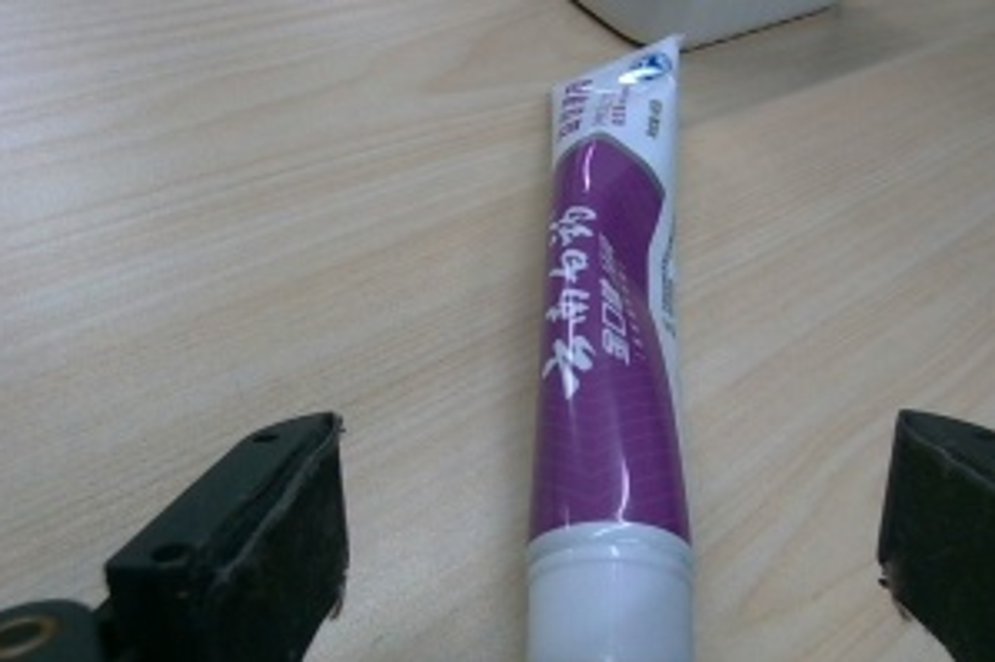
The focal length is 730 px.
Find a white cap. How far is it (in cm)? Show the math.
Pixel: (610, 580)
Edges: (530, 618), (690, 618)
Apparent size = 690 - 530 = 160 px
Physical size ≈ 2.6 cm
Distance = focal length · physical size / apparent size = 730 · 2.6 / 160 = 11.9 cm
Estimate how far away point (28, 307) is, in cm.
15.0
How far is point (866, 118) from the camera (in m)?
0.277
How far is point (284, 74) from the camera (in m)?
0.216
